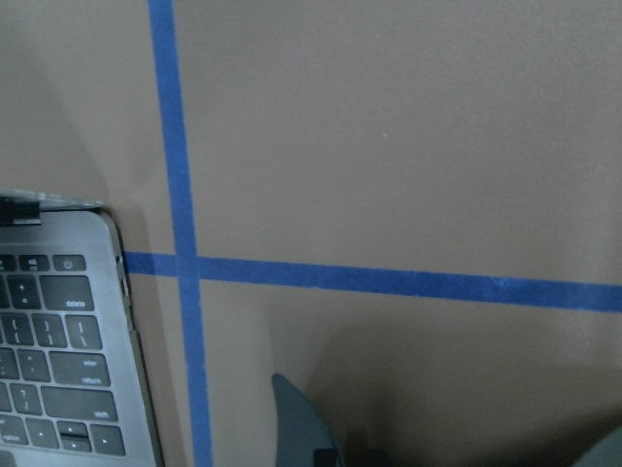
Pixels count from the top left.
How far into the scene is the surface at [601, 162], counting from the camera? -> It's roughly 14.3 centimeters from the lens.
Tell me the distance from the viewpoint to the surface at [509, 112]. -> It's about 14.6 centimeters away.
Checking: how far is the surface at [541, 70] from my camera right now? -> The surface at [541, 70] sits about 14.1 centimeters away.
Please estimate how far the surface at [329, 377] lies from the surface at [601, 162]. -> I'd say 12.7 centimeters.
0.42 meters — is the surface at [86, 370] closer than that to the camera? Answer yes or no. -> Yes
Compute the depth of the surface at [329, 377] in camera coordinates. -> Depth: 18.8 centimeters.
